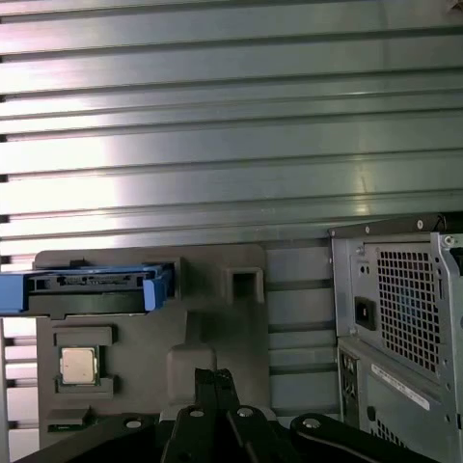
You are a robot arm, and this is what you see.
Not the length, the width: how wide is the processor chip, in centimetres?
3.3 centimetres
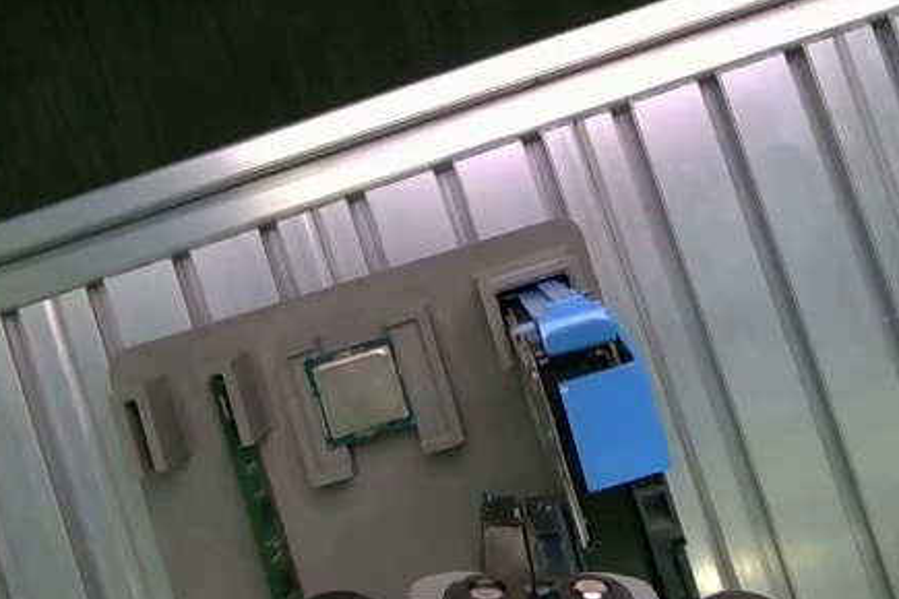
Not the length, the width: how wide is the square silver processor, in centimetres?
3.3 centimetres
